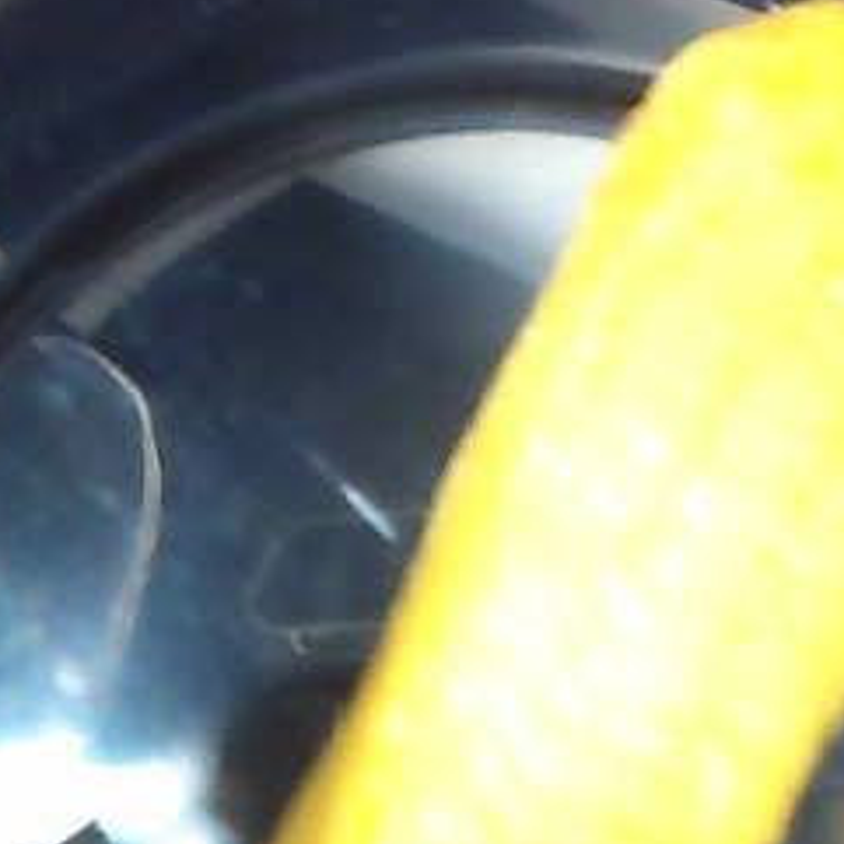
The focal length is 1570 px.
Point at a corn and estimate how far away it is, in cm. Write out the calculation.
Position in the image: (653, 642)
Opposite edges: (392, 618), (780, 842)
Span in pixels = √((780 - 392)² + (842 - 618)²) = 448 px
Real span ≈ 3.2 cm
Distance = focal length · real span / span in pixels = 1570 · 3.2 / 448 = 11.2 cm
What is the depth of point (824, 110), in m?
0.112
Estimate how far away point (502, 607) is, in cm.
10.9
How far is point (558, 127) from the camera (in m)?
0.154
